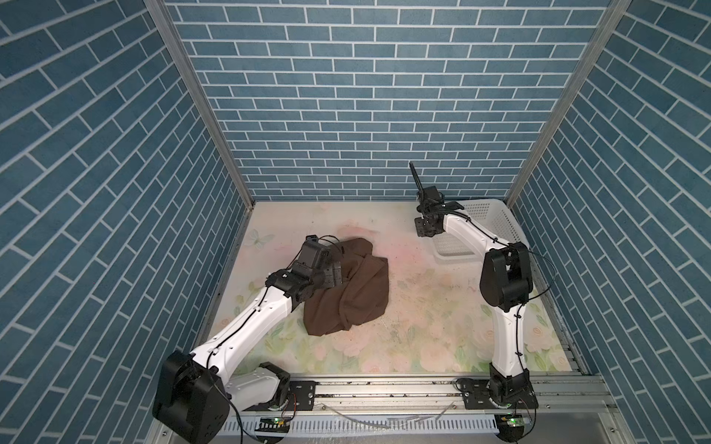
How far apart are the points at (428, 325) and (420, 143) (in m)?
0.66
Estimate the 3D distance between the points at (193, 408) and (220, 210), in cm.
79.0
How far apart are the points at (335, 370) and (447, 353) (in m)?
0.34
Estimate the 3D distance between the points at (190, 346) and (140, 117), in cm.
68.1
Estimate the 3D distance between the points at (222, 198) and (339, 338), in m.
0.70
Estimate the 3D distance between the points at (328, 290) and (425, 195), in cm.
42.1
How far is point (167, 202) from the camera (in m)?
0.76
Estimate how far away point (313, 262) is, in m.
0.62
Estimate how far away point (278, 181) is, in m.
1.19
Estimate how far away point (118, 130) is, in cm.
61.0
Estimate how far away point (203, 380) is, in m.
0.39
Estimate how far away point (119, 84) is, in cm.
60.9
